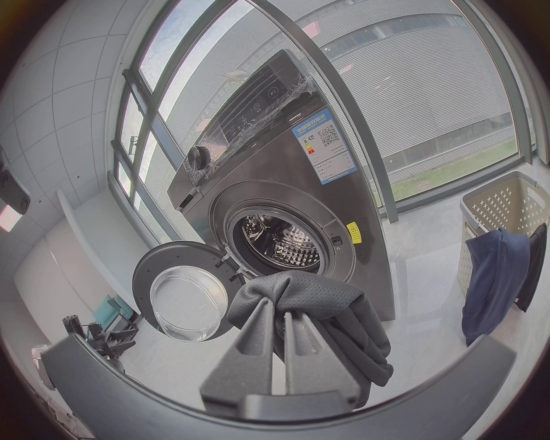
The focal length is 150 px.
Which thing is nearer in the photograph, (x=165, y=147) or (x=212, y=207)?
(x=212, y=207)

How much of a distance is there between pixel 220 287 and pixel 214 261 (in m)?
0.105

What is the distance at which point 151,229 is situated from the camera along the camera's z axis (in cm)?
293.0

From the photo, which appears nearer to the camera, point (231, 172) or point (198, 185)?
point (231, 172)

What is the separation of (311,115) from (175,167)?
5.277 feet

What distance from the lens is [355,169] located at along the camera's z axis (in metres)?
0.222

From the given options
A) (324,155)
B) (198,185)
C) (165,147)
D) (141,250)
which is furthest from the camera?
(141,250)

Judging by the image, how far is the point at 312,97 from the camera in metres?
0.183

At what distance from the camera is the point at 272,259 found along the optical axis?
2.019ft

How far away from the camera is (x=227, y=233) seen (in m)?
0.477

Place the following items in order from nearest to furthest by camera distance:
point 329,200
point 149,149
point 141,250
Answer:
point 329,200
point 149,149
point 141,250

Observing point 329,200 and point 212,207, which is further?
point 212,207

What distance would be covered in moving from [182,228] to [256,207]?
8.081 ft

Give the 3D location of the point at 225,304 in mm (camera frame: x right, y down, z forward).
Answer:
(-196, 331, 517)

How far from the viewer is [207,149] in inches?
12.20

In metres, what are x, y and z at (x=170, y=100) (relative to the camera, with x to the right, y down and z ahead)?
(-1.067, -1.213, 1.055)

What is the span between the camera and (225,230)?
0.482m

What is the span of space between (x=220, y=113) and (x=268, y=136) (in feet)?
0.399

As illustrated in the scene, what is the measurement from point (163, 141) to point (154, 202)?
154.2 cm

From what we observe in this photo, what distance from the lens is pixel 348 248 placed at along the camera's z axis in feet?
1.044

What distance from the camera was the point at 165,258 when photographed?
17.20 inches

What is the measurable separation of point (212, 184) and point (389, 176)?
1075mm

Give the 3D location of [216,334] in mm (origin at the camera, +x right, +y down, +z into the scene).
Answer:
(-250, 487, 505)
